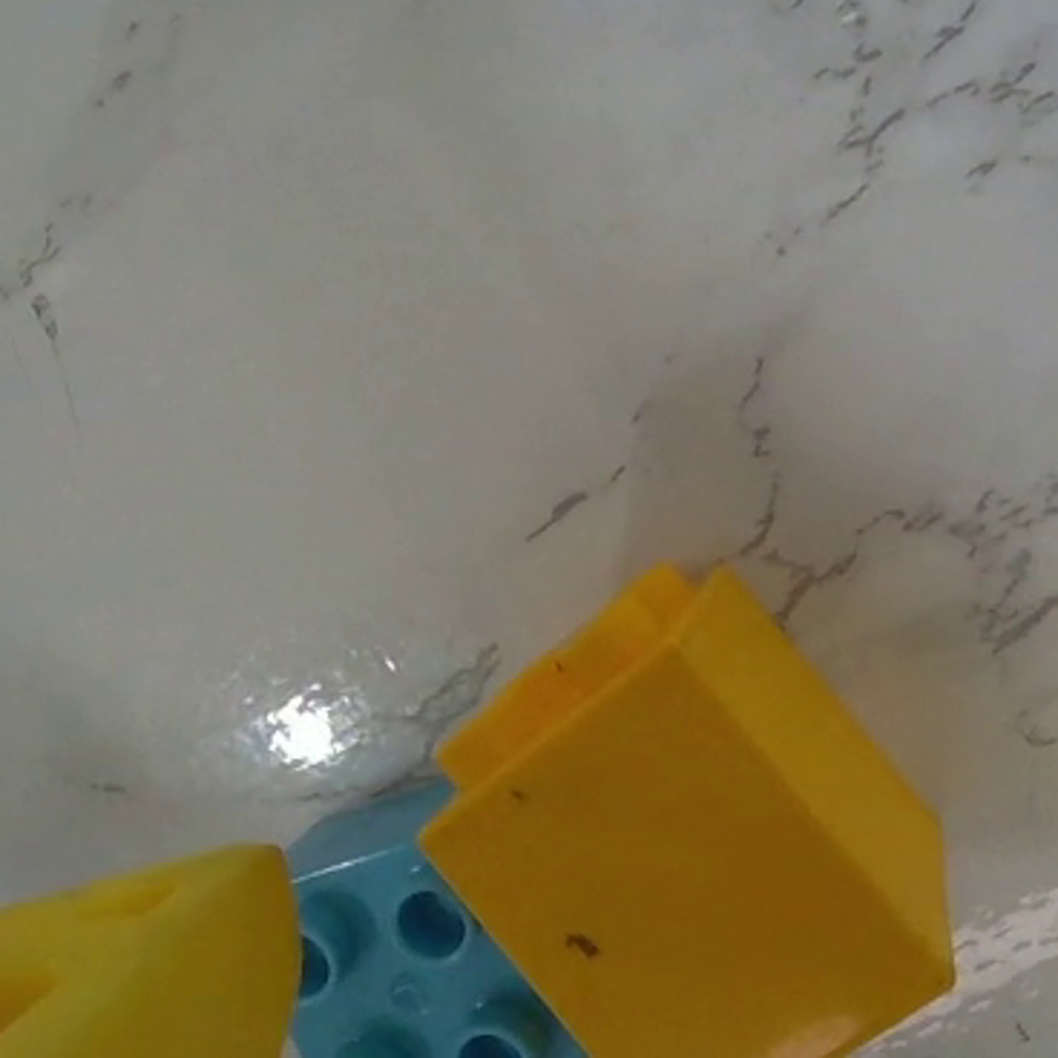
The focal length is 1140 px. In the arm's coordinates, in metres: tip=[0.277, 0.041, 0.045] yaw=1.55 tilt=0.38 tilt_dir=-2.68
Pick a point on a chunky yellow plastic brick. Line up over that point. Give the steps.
Chunky yellow plastic brick: pixel (662, 927)
Spot straight below the gripper: (703, 895)
Offset right in the image ~ -0.004 m
Offset up in the image ~ -0.003 m
Image right, in the arm's axes = (cos(yaw), sin(yaw)) = (cos(1.55), sin(1.55)) = (0.021, 1.000)
Image up, in the arm's axes = (-sin(yaw), cos(yaw)) = (-1.000, 0.021)
Move = offset right * image right + offset up * image up = -0.004 * (0.021, 1.000) + (-0.003) * (-1.000, 0.021) = (0.003, -0.004) m
Goal = tip + move = (0.277, 0.041) + (0.003, -0.004) = (0.280, 0.037) m
Length of the move = sqrt(0.003**2 + (-0.004)**2) = 0.005 m
Lined up before moving (within 0.02 m)? 0.005 < 0.02, so yes
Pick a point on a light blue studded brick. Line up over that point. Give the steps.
Light blue studded brick: pixel (389, 999)
Spot straight below the gripper: (703, 895)
Offset right in the image ~ -0.035 m
Offset up in the image ~ -0.020 m
Image right, in the arm's axes = (cos(yaw), sin(yaw)) = (cos(1.55), sin(1.55)) = (0.021, 1.000)
Image up, in the arm's axes = (-sin(yaw), cos(yaw)) = (-1.000, 0.021)
Move = offset right * image right + offset up * image up = -0.035 * (0.021, 1.000) + (-0.020) * (-1.000, 0.021) = (0.019, -0.035) m
Goal = tip + move = (0.277, 0.041) + (0.019, -0.035) = (0.296, 0.006) m
Length of the move = sqrt(0.019**2 + (-0.035)**2) = 0.040 m
Lined up before moving (within 0.02 m)? 0.040 >= 0.02, so no
